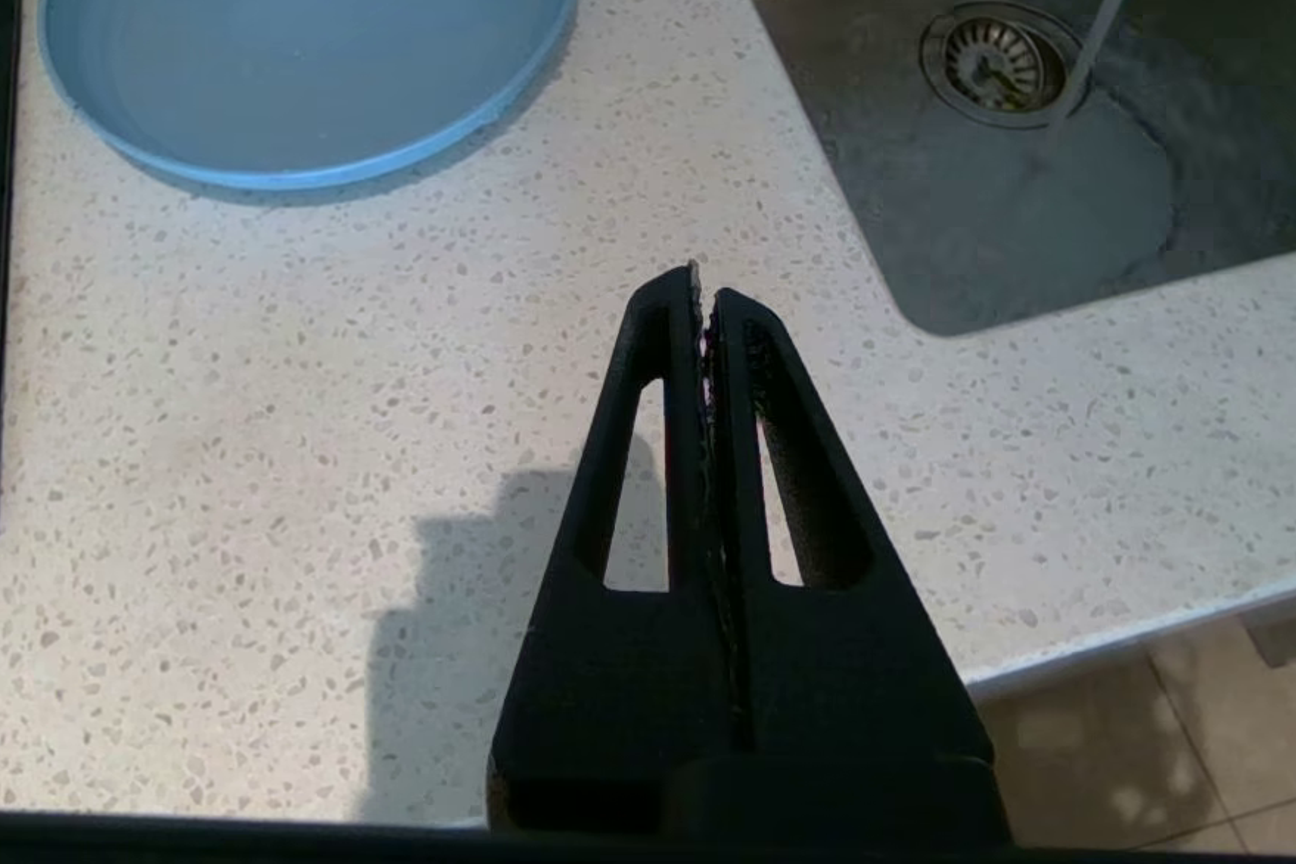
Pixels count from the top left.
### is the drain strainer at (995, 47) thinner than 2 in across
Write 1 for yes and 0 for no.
0

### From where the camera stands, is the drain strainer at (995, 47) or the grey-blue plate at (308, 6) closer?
the grey-blue plate

